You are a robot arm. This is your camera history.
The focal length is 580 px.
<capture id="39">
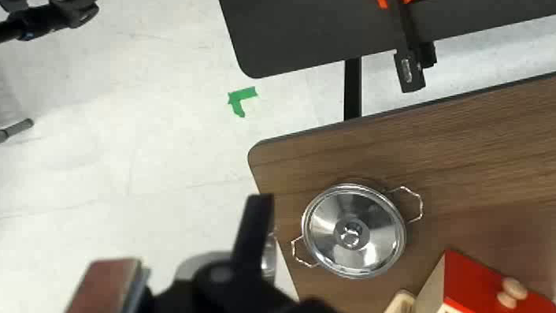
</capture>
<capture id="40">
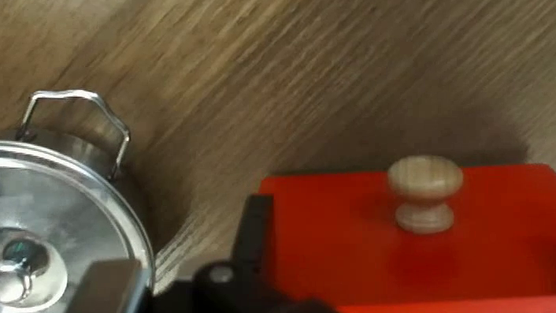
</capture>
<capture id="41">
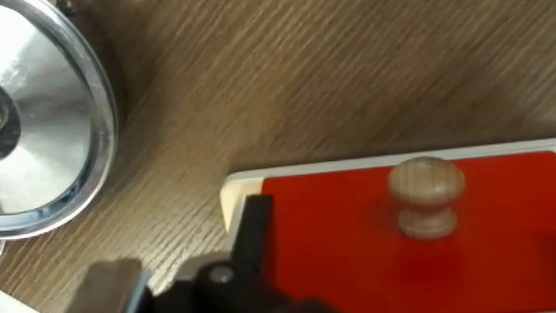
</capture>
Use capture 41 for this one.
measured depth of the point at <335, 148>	24 centimeters.
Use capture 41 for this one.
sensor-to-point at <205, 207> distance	26 centimeters.
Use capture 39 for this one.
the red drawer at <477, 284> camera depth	52 centimeters.
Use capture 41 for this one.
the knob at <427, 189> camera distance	17 centimeters.
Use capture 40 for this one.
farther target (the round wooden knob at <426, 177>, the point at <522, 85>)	The point at <522, 85>.
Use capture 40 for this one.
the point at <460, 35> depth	21 centimeters.
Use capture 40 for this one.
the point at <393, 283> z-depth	16 centimeters.
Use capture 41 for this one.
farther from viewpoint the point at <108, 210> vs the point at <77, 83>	The point at <108, 210>.
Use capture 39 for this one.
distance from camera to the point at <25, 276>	194 centimeters.
